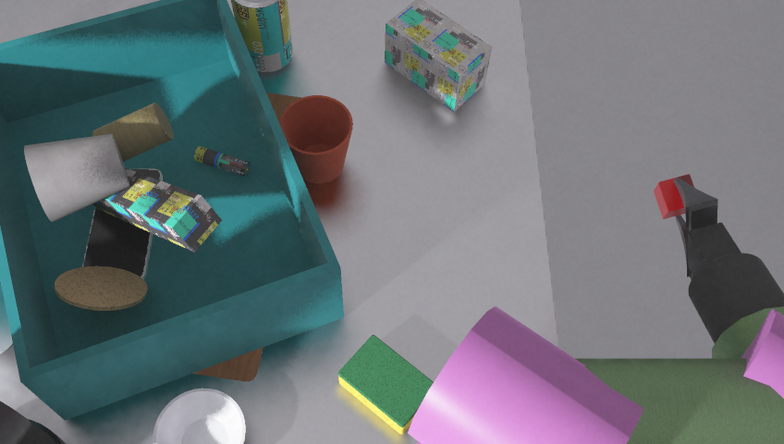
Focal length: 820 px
What's the range from the camera to the cylinder seen at x=139, y=131?
[1] 0.863 metres
[2] 1.722 metres
Answer:
1
Tell me how far into the scene the cube seen at x=670, y=197 sits, measured from the camera.
[1] 0.766 metres
[2] 0.365 metres
[3] 1.608 metres
Answer:
1
How far from the camera would you say point x=604, y=354 is?
[1] 0.954 metres
[2] 1.775 metres
Answer:
2
Which is closer to where the photo was taken from, the box seen at x=436, y=54 or point x=679, y=67?
[1] the box seen at x=436, y=54
[2] point x=679, y=67
Answer:
1
closer one? point x=62, y=332 / point x=767, y=108
[1] point x=62, y=332
[2] point x=767, y=108
Answer:
1
